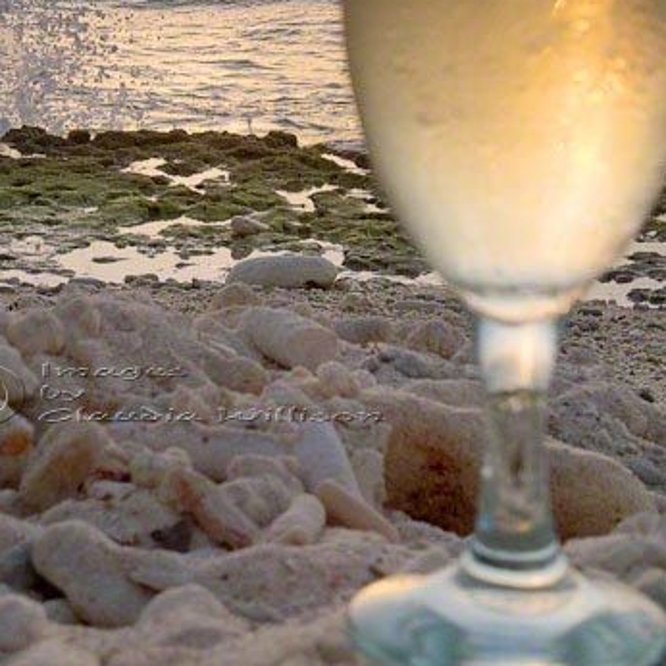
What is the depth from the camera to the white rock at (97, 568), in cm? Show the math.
Edges: (40, 528), (132, 623)
Real size parallel to the image plane ≈ 3.4 cm
Apparent size = √((132 - 40)² + (623 - 528)²) = 132 px
Focal length ≈ 1570 px
Distance from the camera = focal length · real size / apparent size = 1570 · 3.4 / 132 = 40.4 cm
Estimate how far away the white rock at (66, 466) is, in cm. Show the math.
Edges: (18, 493), (122, 451)
Real size parallel to the image plane ≈ 3.3 cm
Apparent size = √((122 - 18)² + (493 - 451)²) = 112 px
Distance from the camera = focal length · real size / apparent size = 1570 · 3.3 / 112 = 46.3 cm
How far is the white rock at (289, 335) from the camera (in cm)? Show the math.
Edges: (240, 319), (339, 355)
Real size parallel to the image plane ≈ 4.4 cm
Apparent size = √((339 - 240)² + (355 - 319)²) = 105 px
Distance from the camera = focal length · real size / apparent size = 1570 · 4.4 / 105 = 65.8 cm
